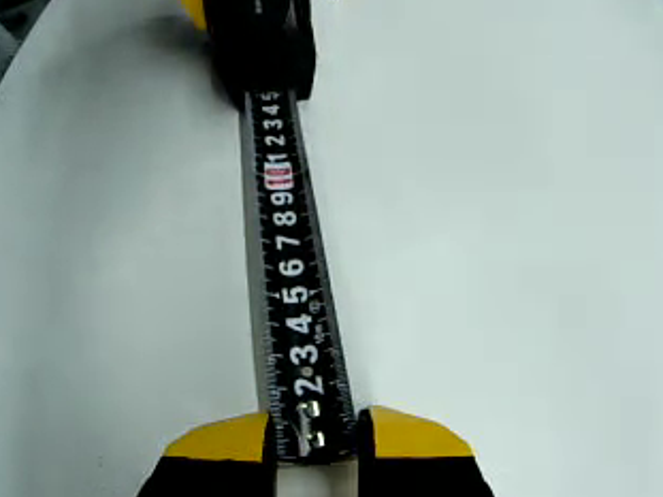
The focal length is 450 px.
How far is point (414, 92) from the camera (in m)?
0.203
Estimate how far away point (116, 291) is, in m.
0.149
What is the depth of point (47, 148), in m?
0.204
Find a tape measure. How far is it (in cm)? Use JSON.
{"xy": [310, 408], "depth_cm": 11.5}
